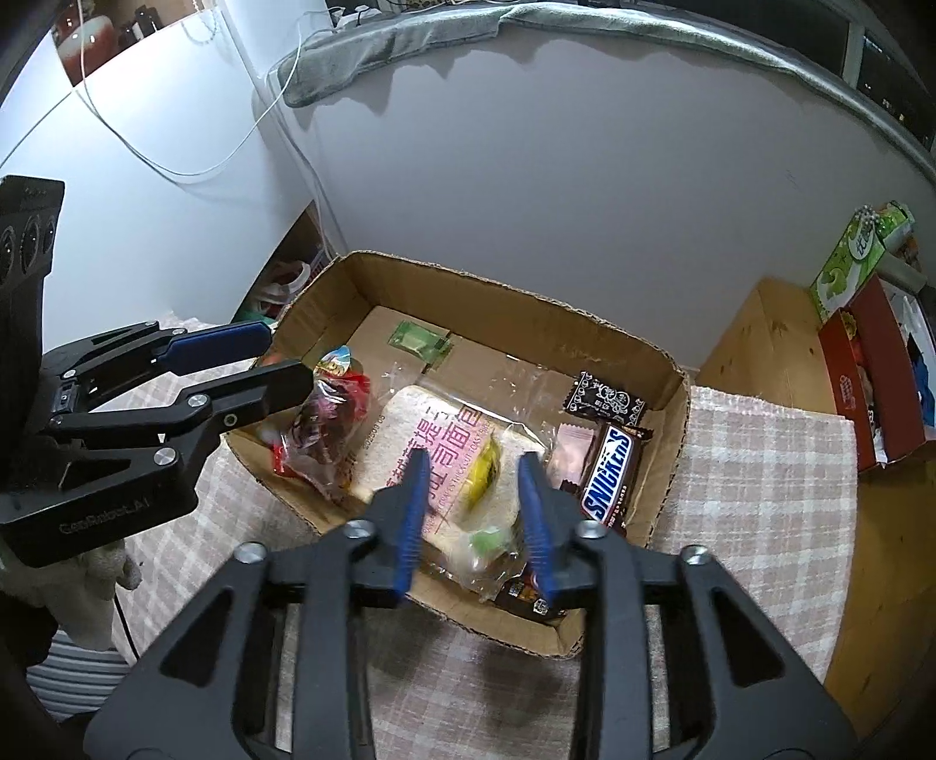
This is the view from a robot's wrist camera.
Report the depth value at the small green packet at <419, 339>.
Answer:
27.0 cm
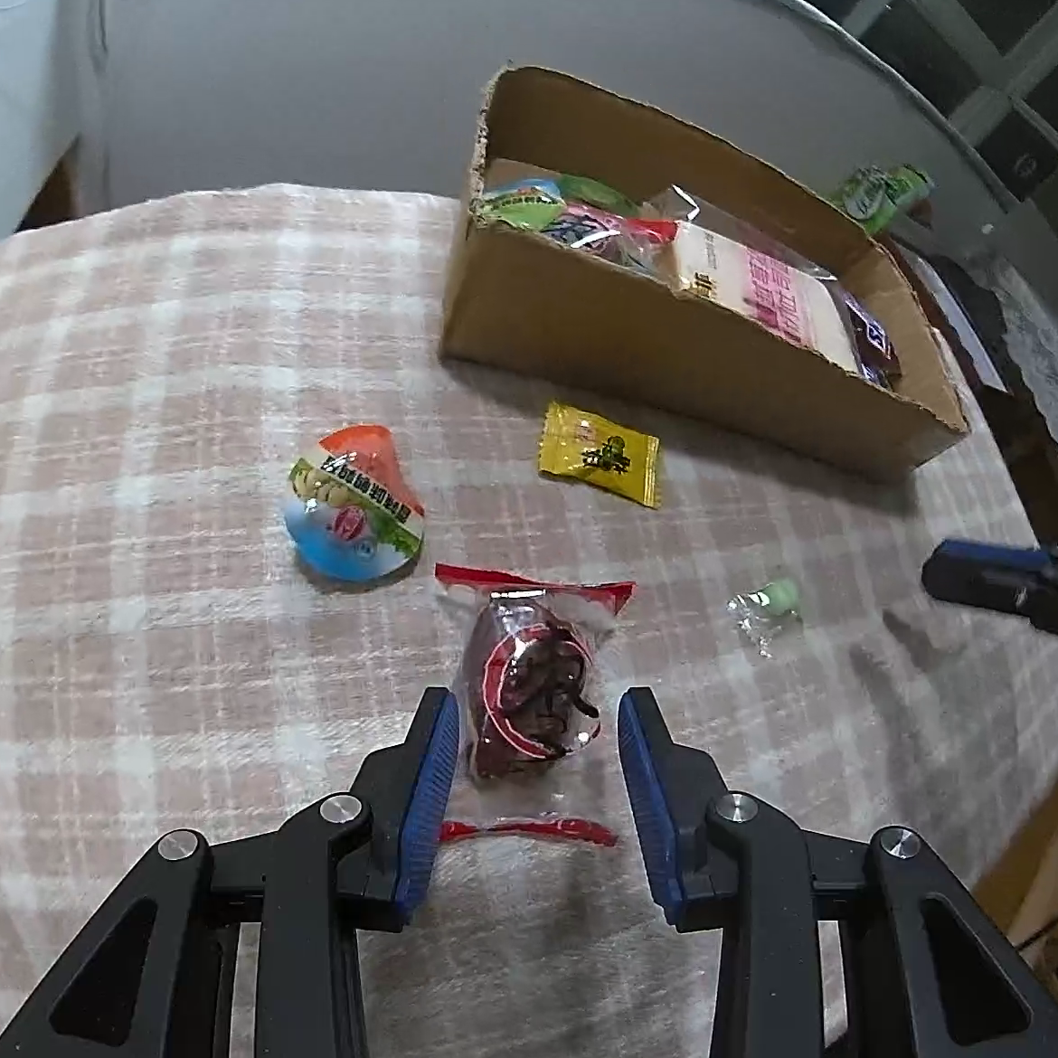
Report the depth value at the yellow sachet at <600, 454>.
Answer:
18.9 cm
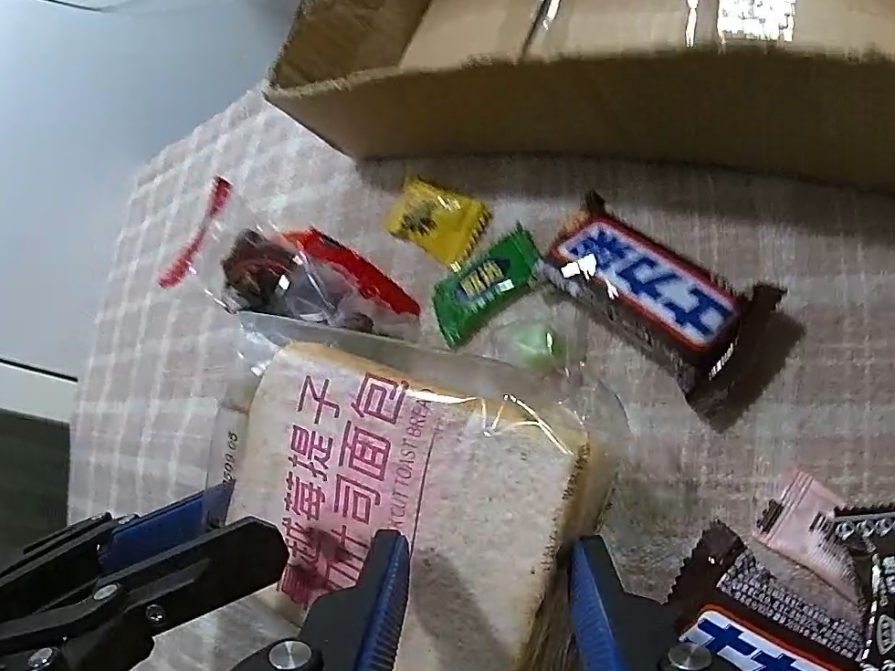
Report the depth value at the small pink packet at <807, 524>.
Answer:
13.0 cm
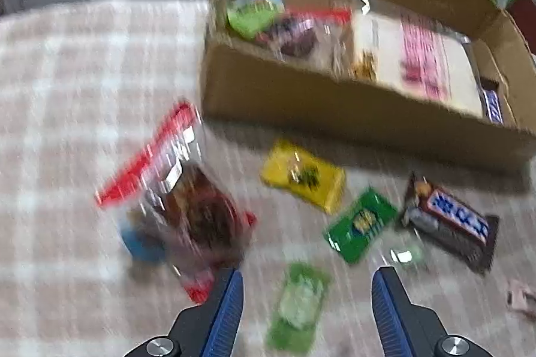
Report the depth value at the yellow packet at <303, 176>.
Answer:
21.0 cm
